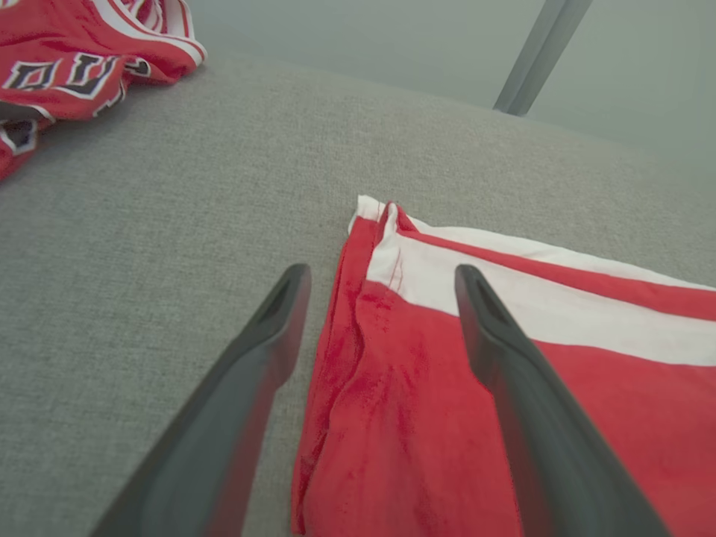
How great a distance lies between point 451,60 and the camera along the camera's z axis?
1.897ft

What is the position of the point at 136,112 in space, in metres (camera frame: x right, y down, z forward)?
(-0.137, -0.096, 0.224)

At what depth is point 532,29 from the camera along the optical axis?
1.775 feet

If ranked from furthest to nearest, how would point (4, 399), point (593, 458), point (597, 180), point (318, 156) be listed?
point (597, 180) → point (318, 156) → point (4, 399) → point (593, 458)

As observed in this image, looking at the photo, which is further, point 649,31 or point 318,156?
point 649,31

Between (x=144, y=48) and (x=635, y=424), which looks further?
(x=144, y=48)

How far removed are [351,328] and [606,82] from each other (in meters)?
0.72

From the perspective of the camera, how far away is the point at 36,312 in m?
0.14

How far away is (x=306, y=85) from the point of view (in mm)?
294

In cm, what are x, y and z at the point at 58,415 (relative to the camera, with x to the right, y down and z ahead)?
(-10.0, 4.9, 12.3)

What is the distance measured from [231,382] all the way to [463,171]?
0.23 m

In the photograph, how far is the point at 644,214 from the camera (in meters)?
0.27

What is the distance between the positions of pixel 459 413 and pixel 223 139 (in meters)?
0.20

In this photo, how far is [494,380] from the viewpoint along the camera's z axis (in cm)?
7.9

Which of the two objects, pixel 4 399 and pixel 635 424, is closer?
pixel 4 399

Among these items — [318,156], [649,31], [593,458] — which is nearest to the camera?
[593,458]

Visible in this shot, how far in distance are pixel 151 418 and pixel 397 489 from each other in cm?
8.7

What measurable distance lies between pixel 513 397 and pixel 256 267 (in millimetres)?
129

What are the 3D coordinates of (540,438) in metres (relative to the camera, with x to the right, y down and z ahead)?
(0.031, 0.029, 0.062)

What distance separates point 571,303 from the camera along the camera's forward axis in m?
0.19

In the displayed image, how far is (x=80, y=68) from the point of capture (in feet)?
0.66

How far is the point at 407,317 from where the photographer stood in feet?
0.54

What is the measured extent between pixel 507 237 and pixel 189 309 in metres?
0.17
